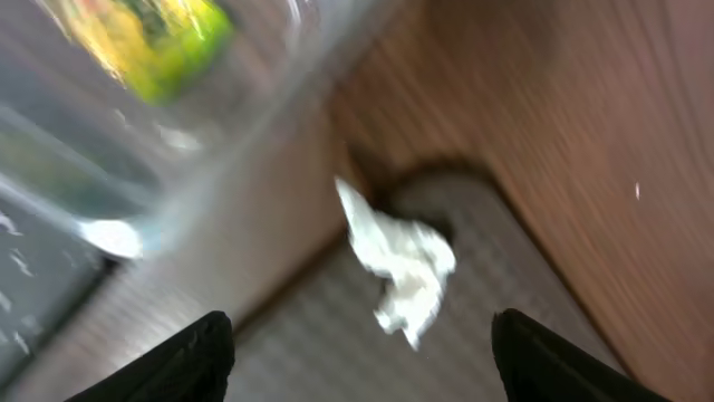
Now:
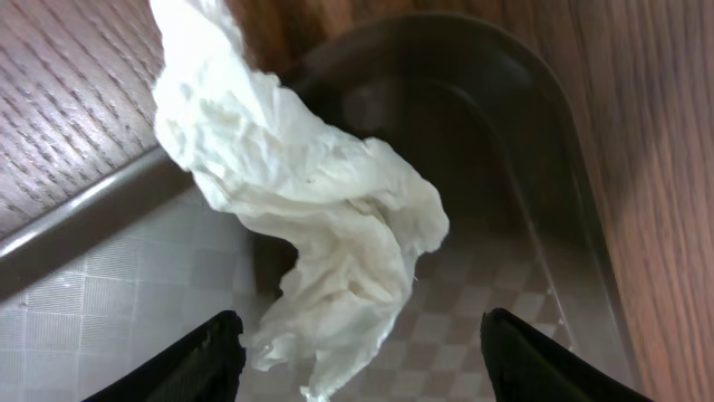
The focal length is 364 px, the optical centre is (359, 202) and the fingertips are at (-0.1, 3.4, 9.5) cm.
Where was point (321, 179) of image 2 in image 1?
[399, 249]
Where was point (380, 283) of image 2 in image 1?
[427, 286]
